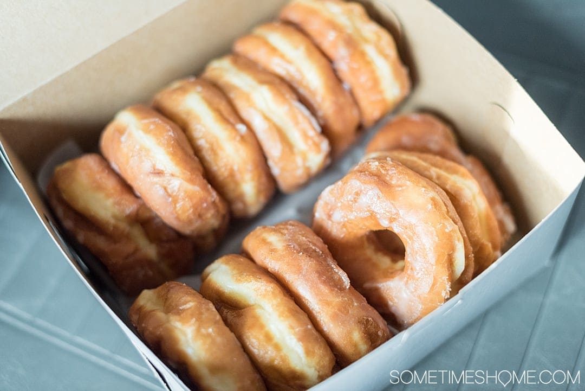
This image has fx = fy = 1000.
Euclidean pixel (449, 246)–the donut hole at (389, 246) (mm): 66
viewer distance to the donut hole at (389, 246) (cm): 55.0
